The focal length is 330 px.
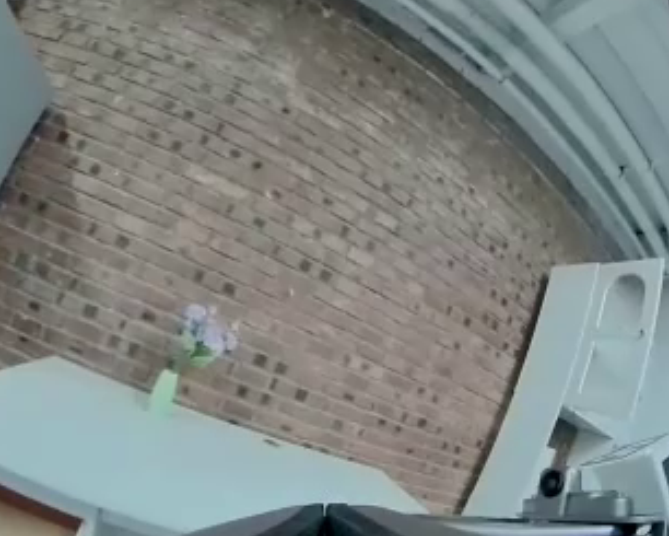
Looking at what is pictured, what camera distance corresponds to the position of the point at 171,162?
3.468 feet

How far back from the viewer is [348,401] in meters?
1.17

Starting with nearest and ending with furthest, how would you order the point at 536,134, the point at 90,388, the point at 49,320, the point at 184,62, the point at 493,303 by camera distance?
the point at 90,388, the point at 49,320, the point at 184,62, the point at 493,303, the point at 536,134

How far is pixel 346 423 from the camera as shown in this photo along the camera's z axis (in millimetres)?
1156

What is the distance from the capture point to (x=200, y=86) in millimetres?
1124

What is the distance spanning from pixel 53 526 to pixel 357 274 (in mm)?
1167

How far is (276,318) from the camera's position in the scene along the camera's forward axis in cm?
111.5

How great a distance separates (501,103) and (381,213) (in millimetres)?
1026

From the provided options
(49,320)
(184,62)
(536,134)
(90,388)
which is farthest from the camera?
(536,134)

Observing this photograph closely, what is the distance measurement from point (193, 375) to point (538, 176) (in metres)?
1.97

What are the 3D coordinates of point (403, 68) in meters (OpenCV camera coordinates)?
(0.310, -0.921, 1.457)

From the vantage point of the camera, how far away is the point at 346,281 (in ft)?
4.03

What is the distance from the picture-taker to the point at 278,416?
3.504 feet

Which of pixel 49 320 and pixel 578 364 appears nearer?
pixel 49 320

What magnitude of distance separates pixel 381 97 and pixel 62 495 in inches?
64.19

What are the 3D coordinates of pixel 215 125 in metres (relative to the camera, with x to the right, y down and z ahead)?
(-0.409, -0.512, 1.126)

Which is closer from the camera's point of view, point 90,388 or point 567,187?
point 90,388

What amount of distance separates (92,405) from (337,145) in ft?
3.88

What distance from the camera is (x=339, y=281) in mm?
1217

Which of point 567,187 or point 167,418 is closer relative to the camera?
point 167,418

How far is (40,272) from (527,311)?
2.08m

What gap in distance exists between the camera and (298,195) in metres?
1.20

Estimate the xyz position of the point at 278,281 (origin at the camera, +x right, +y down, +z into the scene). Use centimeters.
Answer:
(-19.2, 4.2, 113.7)
